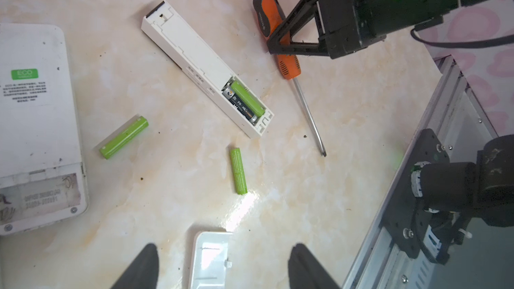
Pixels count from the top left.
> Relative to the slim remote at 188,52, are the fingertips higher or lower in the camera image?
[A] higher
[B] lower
B
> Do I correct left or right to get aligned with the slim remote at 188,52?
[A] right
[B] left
B
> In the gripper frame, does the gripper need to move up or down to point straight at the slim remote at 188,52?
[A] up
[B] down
A
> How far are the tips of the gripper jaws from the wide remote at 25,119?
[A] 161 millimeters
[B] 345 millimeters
A
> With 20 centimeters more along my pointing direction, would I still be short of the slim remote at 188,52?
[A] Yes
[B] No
B
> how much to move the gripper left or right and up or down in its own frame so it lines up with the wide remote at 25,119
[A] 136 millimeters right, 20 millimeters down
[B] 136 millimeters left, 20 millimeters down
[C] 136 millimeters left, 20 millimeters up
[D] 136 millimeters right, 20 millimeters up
C
